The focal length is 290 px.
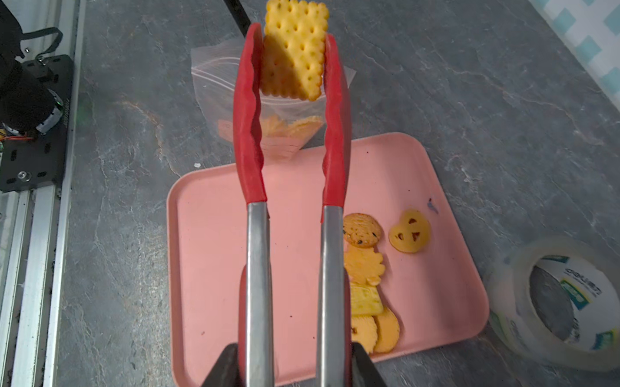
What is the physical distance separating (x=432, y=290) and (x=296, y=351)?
0.148 metres

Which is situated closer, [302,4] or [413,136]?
[302,4]

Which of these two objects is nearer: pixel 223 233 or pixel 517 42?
pixel 223 233

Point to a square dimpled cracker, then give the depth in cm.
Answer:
[293, 50], 11.8 cm

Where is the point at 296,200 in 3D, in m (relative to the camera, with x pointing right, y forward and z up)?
(-0.016, 0.337, -0.008)

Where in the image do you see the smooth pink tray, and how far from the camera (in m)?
(210, 228), 0.320 m

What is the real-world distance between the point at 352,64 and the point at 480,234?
26.9 centimetres

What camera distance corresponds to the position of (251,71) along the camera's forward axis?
0.328ft

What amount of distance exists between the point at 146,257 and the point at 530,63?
0.561 meters

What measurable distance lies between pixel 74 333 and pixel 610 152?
0.637m

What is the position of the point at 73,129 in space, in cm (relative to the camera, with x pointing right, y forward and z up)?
(-31.3, 37.0, 7.8)

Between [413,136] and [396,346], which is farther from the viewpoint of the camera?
[413,136]

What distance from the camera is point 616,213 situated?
1.141ft

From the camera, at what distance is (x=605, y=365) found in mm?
240

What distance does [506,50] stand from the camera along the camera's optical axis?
449mm

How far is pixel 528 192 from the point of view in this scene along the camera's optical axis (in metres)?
0.355

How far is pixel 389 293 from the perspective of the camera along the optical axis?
0.981ft

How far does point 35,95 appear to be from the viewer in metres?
0.334

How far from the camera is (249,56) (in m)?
0.103
